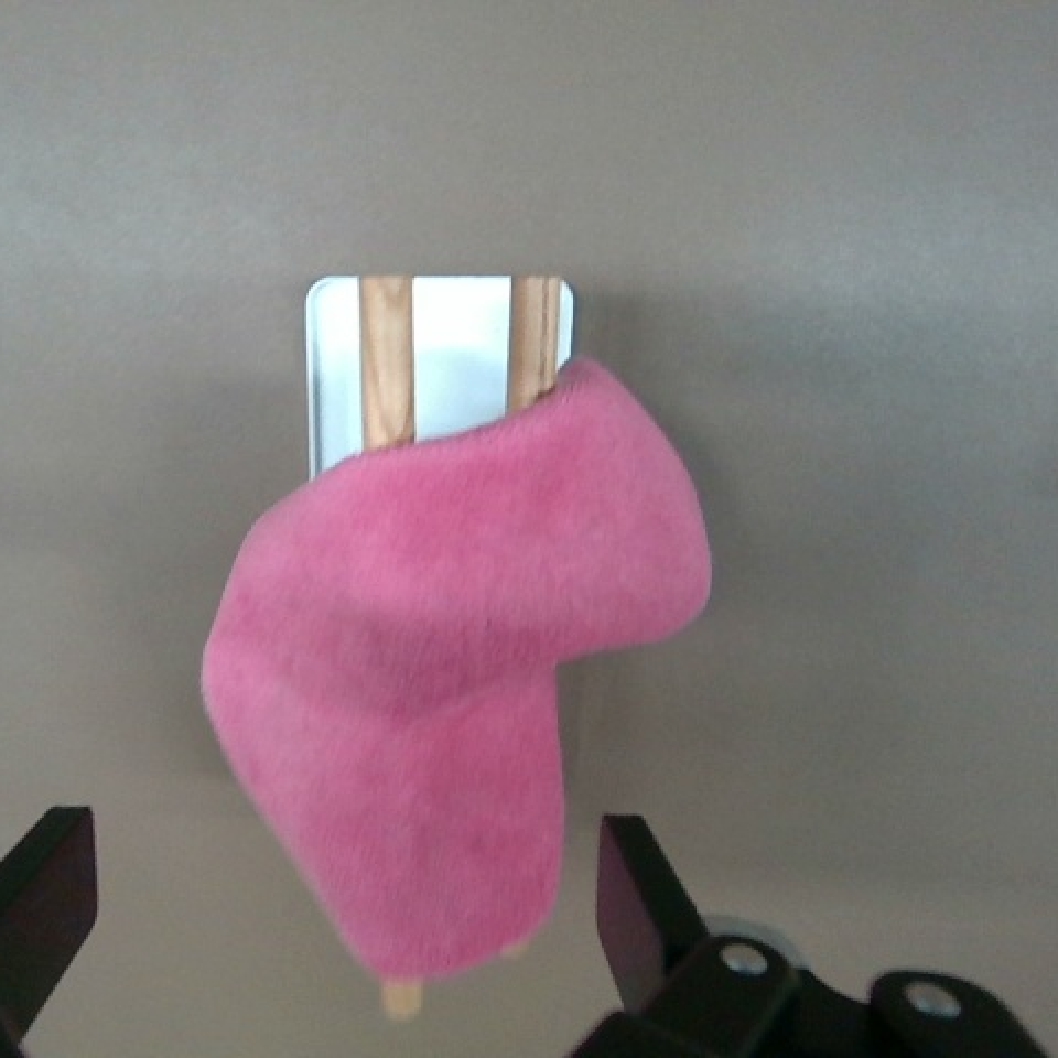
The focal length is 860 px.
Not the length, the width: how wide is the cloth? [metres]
0.177

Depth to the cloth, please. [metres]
0.248

